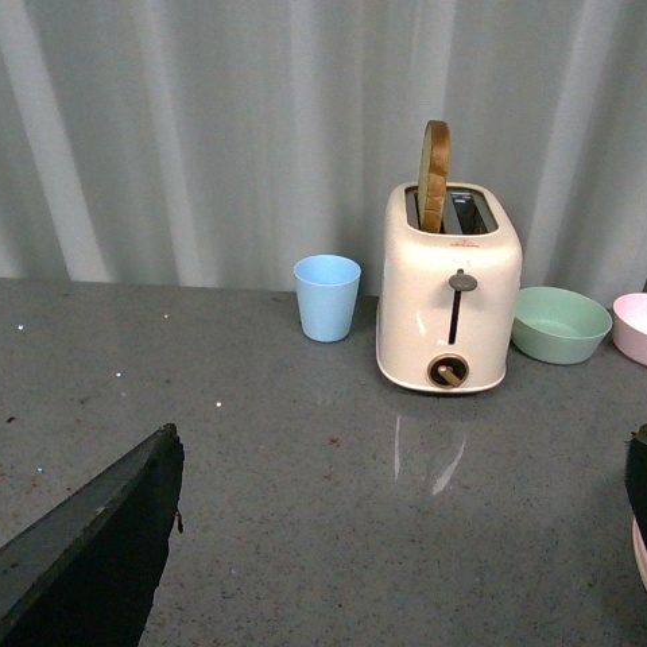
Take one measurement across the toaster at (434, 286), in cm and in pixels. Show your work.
Physical size ≈ 12.7 cm
Edge pixels: (382, 282), (517, 293)
Size in pixels = √((517 - 382)² + (293 - 282)²) = 135 px
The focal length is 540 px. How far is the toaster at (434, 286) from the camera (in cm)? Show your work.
Distance from the camera = focal length × physical size / size in pixels = 540 × 12.7 / 135 = 50.8 cm
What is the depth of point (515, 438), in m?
0.518
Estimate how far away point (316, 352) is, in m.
0.633
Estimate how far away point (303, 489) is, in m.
0.454
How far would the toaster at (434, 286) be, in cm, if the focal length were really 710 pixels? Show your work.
Distance from the camera = focal length × physical size / size in pixels = 710 × 12.7 / 135 = 66.8 cm
